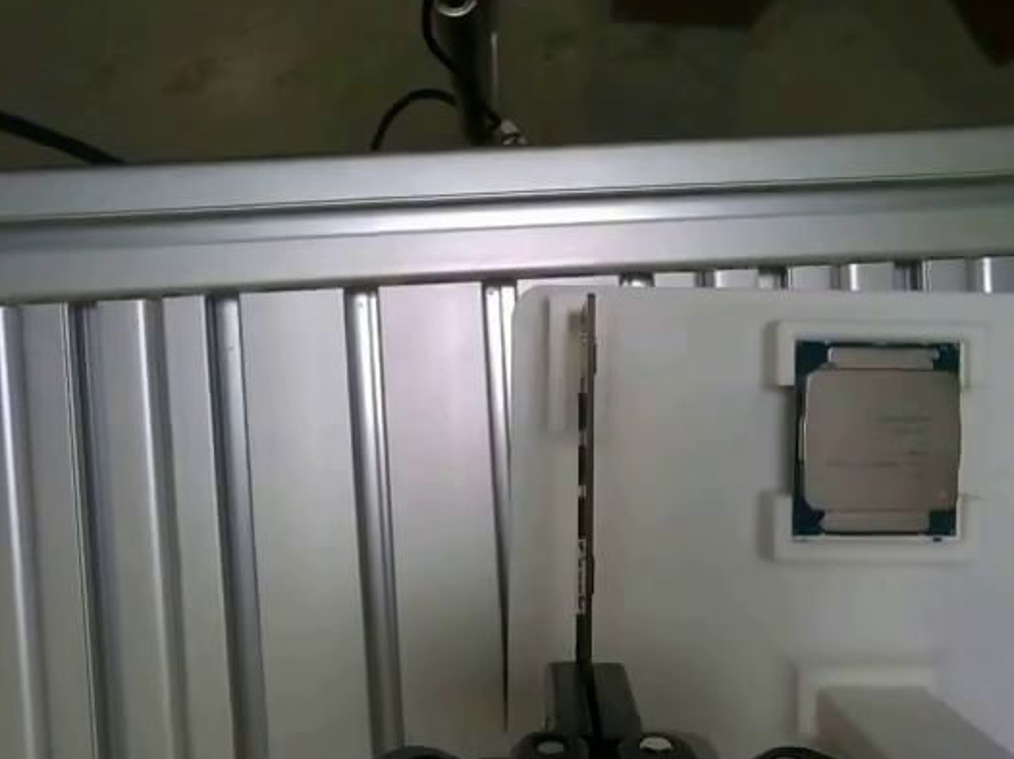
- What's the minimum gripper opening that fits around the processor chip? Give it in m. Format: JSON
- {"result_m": 0.043}
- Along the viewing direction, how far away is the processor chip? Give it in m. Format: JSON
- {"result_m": 0.200}
